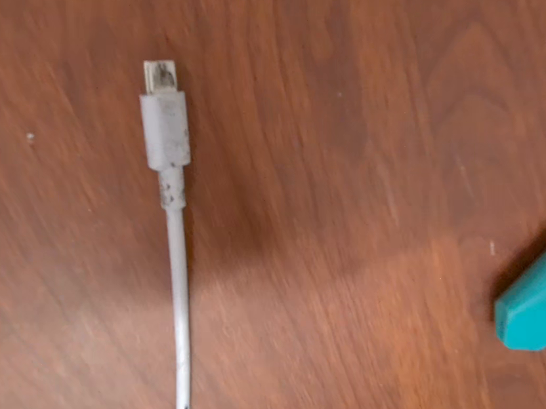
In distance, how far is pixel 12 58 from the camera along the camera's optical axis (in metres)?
0.11

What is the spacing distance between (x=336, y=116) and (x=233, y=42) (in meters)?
0.03

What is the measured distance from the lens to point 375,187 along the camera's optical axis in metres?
0.13

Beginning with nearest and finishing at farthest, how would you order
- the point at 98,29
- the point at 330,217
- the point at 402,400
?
the point at 98,29
the point at 330,217
the point at 402,400

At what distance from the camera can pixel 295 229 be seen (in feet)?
0.42

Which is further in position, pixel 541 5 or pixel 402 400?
pixel 402 400

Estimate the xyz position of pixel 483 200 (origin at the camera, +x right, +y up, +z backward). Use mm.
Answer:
(64, 1, -134)

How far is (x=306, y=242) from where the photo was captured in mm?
130

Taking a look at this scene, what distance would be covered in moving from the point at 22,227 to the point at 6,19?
0.05 metres

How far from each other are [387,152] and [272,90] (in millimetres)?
37

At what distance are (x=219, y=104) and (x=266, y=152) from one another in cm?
1.7

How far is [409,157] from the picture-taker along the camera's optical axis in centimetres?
12.7

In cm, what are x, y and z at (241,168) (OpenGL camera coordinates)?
(-0.9, 0.9, -12.2)

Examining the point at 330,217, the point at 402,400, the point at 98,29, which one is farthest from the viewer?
the point at 402,400

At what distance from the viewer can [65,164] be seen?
116mm

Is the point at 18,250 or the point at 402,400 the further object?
the point at 402,400

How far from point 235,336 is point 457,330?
0.241ft

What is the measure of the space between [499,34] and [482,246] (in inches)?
2.29

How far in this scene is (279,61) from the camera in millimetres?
116

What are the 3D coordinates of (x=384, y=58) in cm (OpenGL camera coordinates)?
(3.0, 3.6, -11.9)

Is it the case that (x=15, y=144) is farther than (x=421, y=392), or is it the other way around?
(x=421, y=392)

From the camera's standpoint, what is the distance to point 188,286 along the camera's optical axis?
0.13m

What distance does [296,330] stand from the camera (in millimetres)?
138
